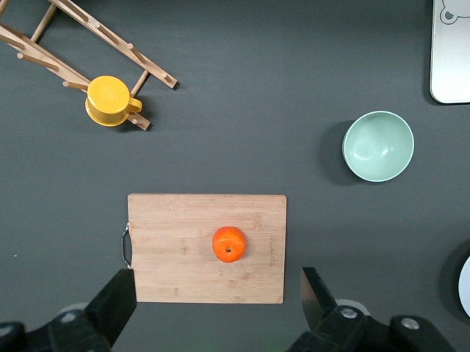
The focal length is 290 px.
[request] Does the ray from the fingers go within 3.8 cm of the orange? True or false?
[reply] False.
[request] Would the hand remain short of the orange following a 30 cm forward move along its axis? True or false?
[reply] True.
